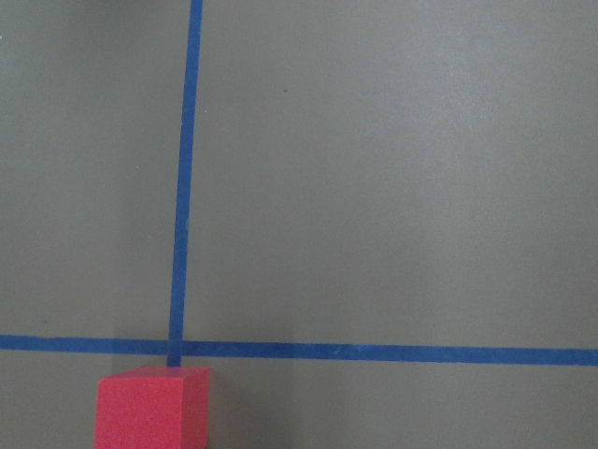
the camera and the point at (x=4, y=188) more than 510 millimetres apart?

No

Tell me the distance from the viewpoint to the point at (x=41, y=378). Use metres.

0.299 metres

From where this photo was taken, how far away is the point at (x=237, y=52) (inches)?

13.1 inches

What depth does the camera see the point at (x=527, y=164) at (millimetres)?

292 millimetres

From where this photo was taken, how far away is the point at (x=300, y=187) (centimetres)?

30.6 centimetres

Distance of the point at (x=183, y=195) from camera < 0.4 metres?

Yes

